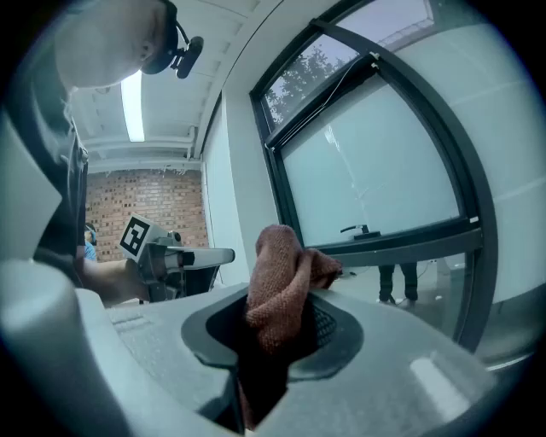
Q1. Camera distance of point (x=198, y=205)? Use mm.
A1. approx. 1901 millimetres

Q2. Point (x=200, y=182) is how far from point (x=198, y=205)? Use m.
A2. approx. 0.404 metres

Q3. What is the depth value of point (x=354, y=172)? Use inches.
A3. approx. 21.6 inches

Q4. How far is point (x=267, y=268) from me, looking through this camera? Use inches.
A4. approx. 3.1 inches

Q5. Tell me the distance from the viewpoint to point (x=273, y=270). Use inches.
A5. approx. 3.0 inches

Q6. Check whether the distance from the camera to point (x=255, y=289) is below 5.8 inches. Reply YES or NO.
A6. YES

